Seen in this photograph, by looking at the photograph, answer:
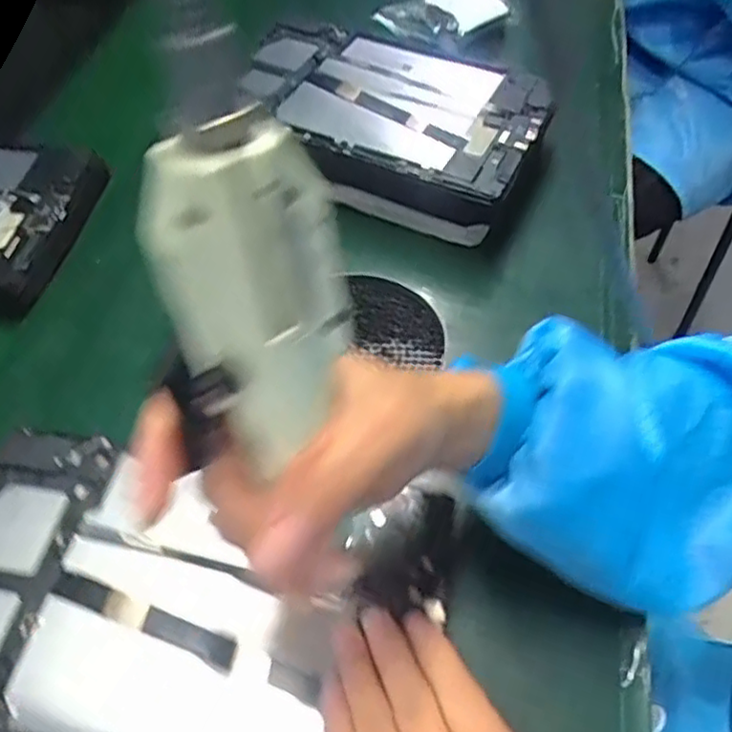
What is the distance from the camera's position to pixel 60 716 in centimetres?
28.1

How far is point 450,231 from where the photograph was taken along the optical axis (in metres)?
0.466

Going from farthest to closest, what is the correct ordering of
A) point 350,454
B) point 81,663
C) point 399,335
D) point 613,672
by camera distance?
point 399,335 > point 613,672 > point 81,663 > point 350,454

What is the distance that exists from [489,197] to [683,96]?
395 millimetres

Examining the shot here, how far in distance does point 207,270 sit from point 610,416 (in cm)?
16.7

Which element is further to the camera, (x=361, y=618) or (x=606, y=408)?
(x=361, y=618)

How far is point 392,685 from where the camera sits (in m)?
0.274

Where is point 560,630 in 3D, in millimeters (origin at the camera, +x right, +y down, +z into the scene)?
(97, 131, 335)

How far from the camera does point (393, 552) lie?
0.321 metres

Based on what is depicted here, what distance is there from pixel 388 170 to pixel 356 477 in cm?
29.7

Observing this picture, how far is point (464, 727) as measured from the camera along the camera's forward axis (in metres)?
0.251

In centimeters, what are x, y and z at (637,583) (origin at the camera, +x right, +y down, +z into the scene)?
(12.3, 9.8, 30.5)

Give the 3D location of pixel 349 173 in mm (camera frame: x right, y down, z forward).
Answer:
(-12, -134, 468)

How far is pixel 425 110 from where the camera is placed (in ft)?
1.645

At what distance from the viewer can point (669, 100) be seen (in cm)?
71.0

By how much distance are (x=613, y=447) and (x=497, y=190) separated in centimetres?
21.7

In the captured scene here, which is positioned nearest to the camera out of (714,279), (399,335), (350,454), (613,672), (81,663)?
(350,454)

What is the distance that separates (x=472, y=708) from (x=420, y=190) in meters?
0.311

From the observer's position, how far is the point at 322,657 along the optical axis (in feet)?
0.971

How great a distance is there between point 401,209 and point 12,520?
30.6cm

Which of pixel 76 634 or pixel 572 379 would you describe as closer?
pixel 572 379

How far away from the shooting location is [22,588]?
0.314 m

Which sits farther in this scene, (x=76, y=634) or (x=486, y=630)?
(x=486, y=630)
